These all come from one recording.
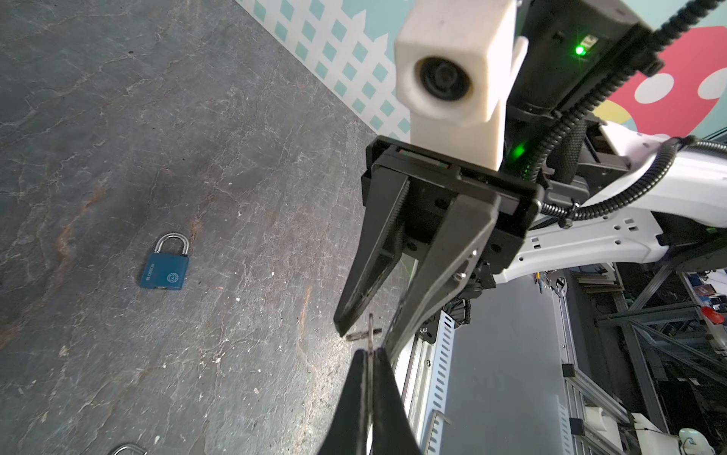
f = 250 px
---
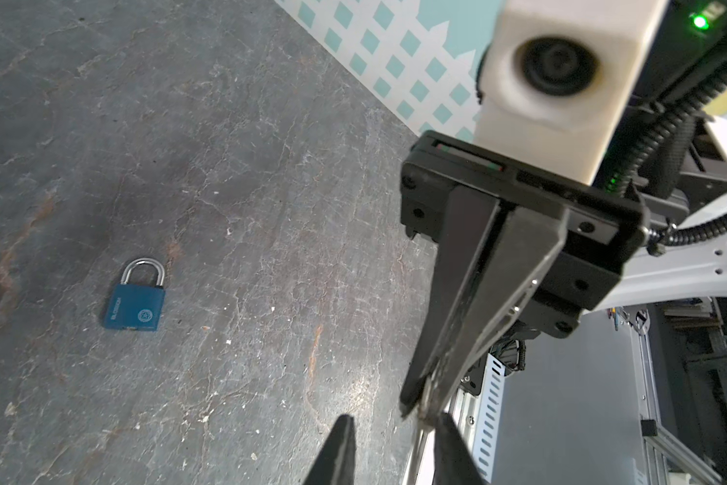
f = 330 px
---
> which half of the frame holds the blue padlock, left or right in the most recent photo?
Left.
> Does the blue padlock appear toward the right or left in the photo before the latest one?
Left.
